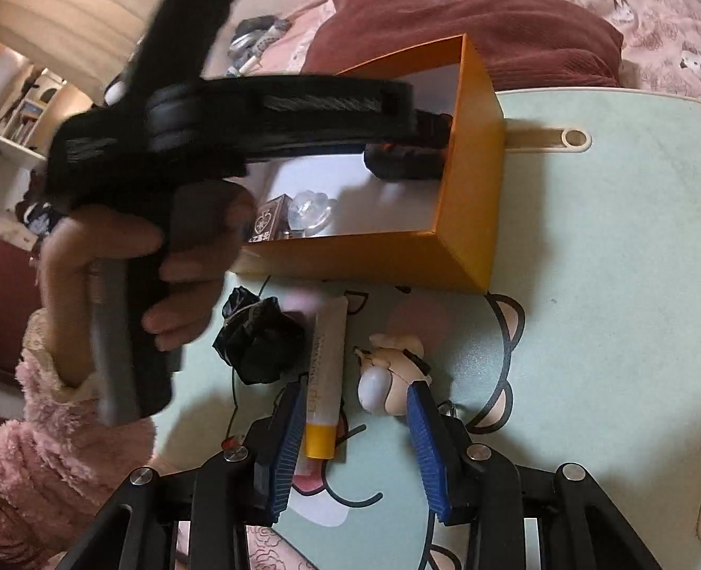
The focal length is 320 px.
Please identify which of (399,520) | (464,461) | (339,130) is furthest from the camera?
(399,520)

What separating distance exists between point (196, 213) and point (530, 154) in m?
0.169

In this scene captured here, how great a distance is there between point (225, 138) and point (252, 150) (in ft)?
0.043

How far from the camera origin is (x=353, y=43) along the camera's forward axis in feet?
0.774

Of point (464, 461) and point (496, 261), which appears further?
point (496, 261)

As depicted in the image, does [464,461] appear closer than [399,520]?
Yes

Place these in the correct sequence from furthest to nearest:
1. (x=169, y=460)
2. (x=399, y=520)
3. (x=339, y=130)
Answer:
(x=169, y=460)
(x=399, y=520)
(x=339, y=130)

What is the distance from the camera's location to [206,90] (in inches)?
2.97

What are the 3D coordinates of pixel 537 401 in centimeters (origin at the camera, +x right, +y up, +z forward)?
(7.8, -4.7, 11.2)

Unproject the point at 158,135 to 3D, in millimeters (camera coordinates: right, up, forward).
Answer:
(-57, 46, 77)

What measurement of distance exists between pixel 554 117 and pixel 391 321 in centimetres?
15.9

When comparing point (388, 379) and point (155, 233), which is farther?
point (388, 379)

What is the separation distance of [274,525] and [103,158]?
22.1cm

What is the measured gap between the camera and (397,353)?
0.152 meters

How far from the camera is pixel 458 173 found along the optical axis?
0.119 m

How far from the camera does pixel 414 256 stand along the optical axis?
0.130 meters

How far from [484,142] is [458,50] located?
0.191ft

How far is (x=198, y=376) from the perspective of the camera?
0.284 meters

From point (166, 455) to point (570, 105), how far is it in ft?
1.578

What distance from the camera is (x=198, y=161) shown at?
0.088m

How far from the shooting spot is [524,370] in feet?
0.396

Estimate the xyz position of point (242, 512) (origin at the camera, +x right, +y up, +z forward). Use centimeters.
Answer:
(-2.6, -5.3, 6.0)

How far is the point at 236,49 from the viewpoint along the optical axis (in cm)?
109.3
